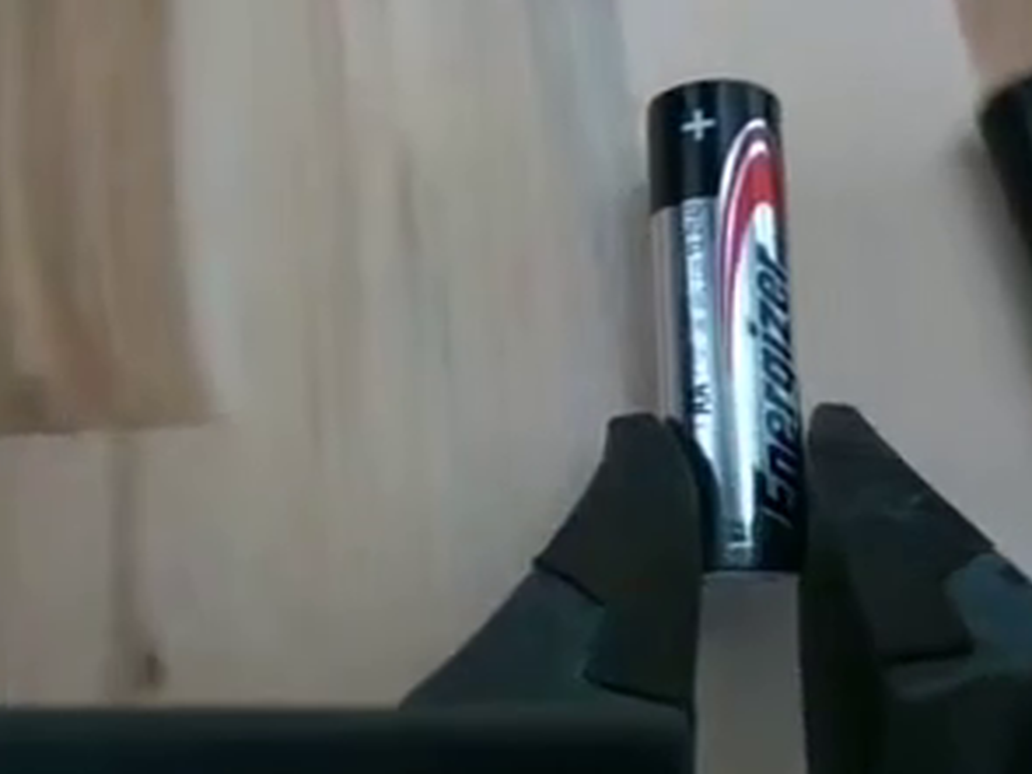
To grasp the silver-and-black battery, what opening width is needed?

0.013 m

